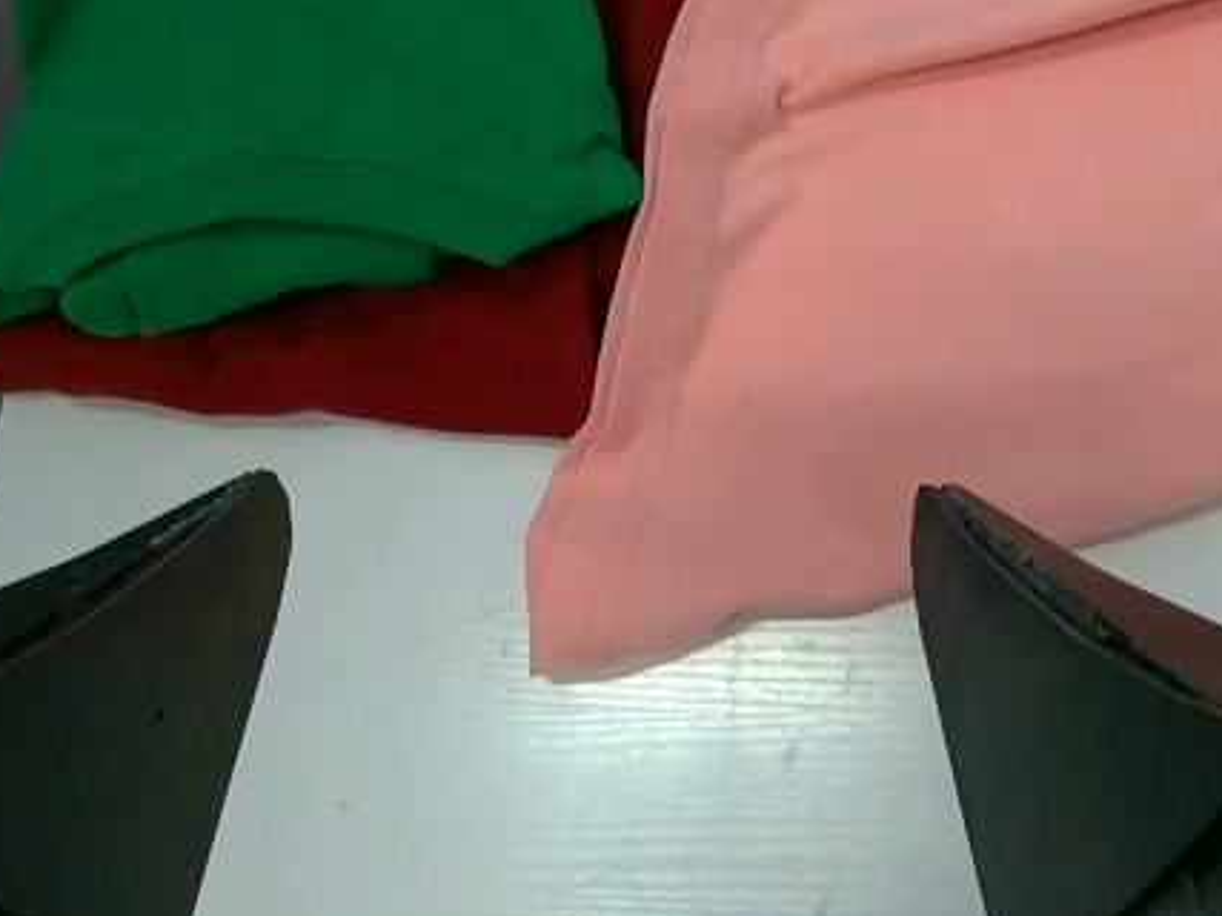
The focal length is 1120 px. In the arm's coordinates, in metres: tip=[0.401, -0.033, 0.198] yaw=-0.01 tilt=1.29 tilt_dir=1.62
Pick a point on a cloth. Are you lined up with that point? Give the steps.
Cloth: at (316, 52)
Spot straight below the gripper: (761, 686)
Error right in the picture ~ -0.127 m
Error up in the picture ~ 0.187 m
Picture right, in the arm's axes = (cos(yaw), sin(yaw)) = (cos(-0.01), sin(-0.01)) = (1.000, -0.010)
Picture up, in the arm's axes = (-sin(yaw), cos(yaw)) = (0.010, 1.000)
Move = error right * picture right + error up * picture up = -0.127 * (1.000, -0.010) + 0.187 * (0.010, 1.000) = (-0.125, 0.188) m
New position = tip + move = (0.401, -0.033) + (-0.125, 0.188) = (0.276, 0.155) m
Length of the move = sqrt((-0.125)**2 + 0.188**2) = 0.226 m
Lined up (within 0.02 m)? 0.226 >= 0.02, so no
